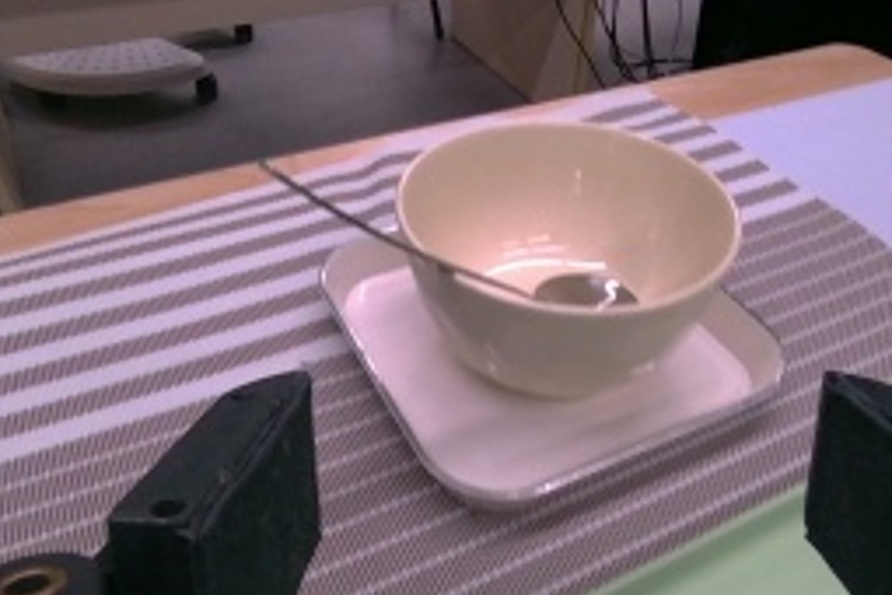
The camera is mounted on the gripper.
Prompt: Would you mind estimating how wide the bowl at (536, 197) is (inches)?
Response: My estimate is 4.5 in.

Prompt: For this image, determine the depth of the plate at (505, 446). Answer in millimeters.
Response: I'd say 271 mm.

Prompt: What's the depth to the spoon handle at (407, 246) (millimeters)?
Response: 247 mm or so.

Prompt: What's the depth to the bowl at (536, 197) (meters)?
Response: Estimated at 0.314 m.

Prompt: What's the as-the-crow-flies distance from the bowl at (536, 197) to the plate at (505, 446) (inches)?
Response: That's roughly 4.3 in.

